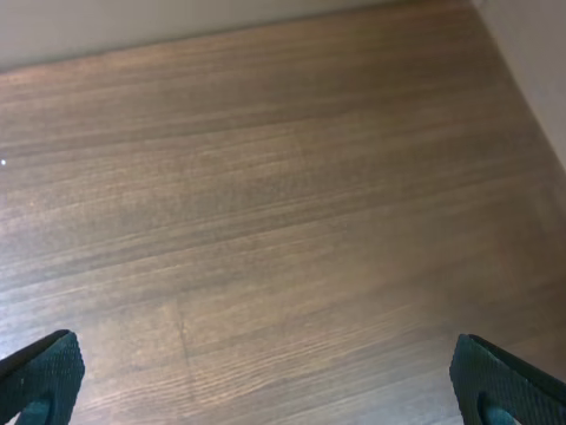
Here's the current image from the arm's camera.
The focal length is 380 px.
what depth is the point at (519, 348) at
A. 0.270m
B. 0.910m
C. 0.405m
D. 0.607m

C

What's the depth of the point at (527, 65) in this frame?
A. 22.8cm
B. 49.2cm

B

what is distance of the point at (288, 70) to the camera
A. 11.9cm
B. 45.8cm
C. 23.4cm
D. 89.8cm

B

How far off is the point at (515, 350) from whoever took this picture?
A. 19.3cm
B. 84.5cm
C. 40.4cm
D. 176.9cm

C

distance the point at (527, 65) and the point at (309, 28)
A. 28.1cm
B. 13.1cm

A

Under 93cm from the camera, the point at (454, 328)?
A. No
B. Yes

B

